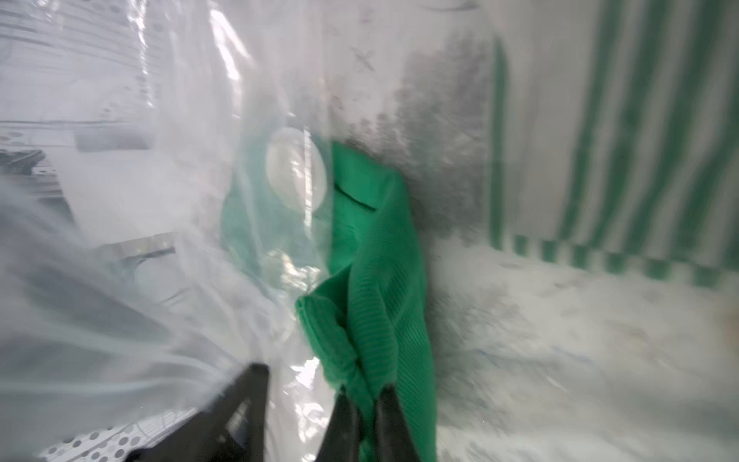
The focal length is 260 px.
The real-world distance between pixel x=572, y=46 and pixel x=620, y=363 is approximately 108 mm.
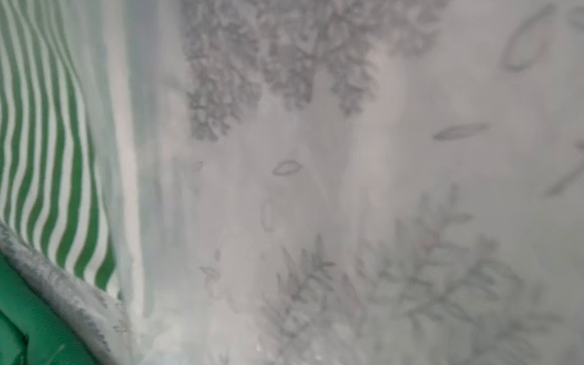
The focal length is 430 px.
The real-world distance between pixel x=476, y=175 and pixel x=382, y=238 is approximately 21 mm.
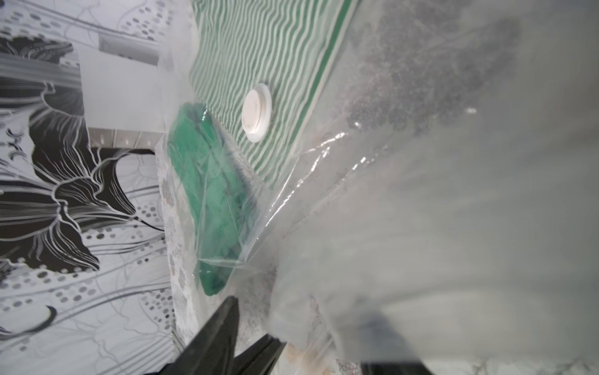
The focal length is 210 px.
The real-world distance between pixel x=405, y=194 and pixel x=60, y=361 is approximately 883 mm.
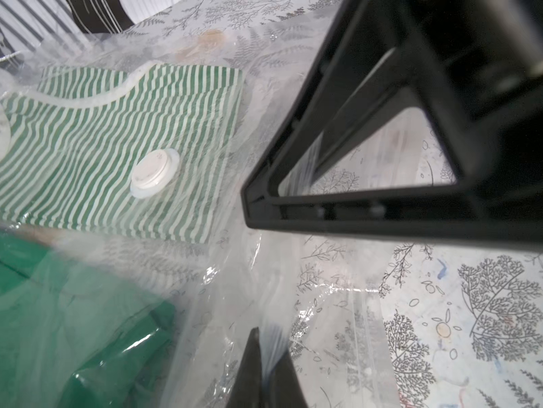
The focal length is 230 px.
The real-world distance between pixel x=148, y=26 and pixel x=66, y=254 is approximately 317 mm.
